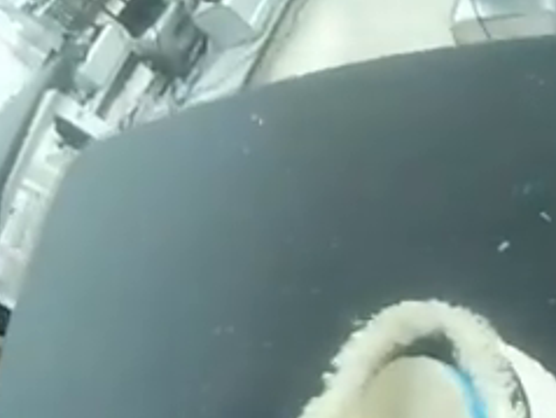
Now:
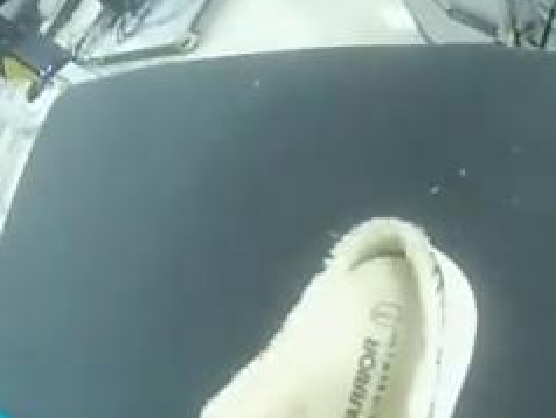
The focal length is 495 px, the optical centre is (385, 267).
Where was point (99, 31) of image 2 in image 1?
[151, 99]
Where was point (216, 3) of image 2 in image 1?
[265, 65]
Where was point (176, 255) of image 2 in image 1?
[165, 346]
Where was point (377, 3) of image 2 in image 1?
hidden
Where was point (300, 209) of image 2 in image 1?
[311, 283]
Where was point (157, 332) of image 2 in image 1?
out of view
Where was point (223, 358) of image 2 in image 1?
out of view
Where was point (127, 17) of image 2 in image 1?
[177, 83]
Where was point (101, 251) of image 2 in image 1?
[94, 335]
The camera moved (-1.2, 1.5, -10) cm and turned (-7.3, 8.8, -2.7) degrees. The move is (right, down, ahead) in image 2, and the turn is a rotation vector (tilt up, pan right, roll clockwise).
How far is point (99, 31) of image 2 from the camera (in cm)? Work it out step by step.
In image 1: (151, 99)
Lens distortion: too large to triangulate
Depth ~ 180.2 cm
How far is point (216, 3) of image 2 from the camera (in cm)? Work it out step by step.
In image 1: (265, 65)
Lens distortion: too large to triangulate
Depth ~ 161.9 cm
